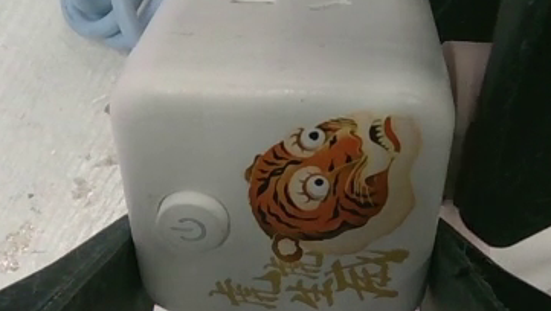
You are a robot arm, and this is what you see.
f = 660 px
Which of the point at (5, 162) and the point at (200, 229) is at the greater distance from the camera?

the point at (5, 162)

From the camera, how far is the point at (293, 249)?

about 117 millimetres

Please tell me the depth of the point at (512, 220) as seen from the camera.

about 123 millimetres

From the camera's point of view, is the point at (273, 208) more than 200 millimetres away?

no

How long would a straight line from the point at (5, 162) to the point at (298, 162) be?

about 190 millimetres

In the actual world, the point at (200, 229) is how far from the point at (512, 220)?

about 58 millimetres

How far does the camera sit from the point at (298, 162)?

about 105 millimetres

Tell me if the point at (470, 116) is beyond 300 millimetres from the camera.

no

